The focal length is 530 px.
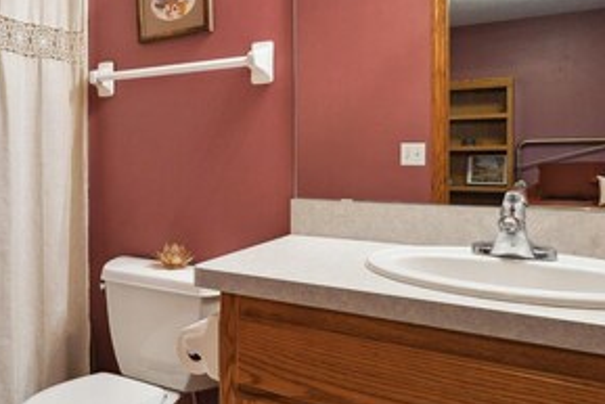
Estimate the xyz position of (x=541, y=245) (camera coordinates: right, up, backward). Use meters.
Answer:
(0.48, -0.08, -1.30)

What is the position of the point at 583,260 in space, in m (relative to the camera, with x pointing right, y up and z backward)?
(0.52, -0.11, -1.23)

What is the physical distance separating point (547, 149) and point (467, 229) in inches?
9.5

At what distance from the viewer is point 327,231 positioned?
150cm

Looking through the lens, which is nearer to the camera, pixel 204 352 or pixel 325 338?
pixel 325 338

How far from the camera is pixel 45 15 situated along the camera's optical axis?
61.5 inches

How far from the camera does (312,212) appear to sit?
1.51 meters

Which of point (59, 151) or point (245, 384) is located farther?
point (59, 151)

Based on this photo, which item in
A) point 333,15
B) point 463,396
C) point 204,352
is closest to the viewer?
point 463,396

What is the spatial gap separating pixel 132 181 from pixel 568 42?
127 cm

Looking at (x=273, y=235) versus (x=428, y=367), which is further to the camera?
(x=273, y=235)

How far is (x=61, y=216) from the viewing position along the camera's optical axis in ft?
5.47

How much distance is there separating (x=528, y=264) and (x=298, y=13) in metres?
0.85

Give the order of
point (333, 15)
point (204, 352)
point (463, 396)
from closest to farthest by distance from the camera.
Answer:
1. point (463, 396)
2. point (204, 352)
3. point (333, 15)

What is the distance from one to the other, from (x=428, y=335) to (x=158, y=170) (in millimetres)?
1122

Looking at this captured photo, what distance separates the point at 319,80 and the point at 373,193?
1.12ft

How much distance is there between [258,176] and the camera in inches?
62.9

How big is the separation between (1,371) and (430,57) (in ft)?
4.93

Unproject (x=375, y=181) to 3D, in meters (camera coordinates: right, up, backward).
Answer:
(0.17, 0.06, -1.46)

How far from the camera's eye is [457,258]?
1200 millimetres

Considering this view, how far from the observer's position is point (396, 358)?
35.0 inches

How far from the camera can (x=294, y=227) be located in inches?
60.0

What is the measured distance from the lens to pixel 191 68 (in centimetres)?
153
